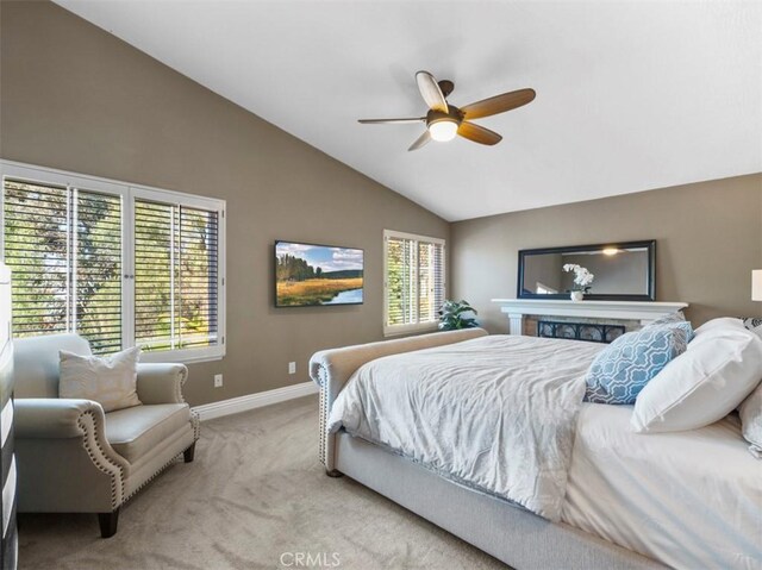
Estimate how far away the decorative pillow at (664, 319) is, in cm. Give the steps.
Endpoints: (646, 323), (685, 316)
Actual span ≈ 24.0 cm
Span in pixels = √((685 - 646)² + (323 - 316)²) = 40 px
Focal length ≈ 370 px
Distance from the camera = focal length × actual span / span in pixels = 370 × 24.0 / 40 = 222.0 cm
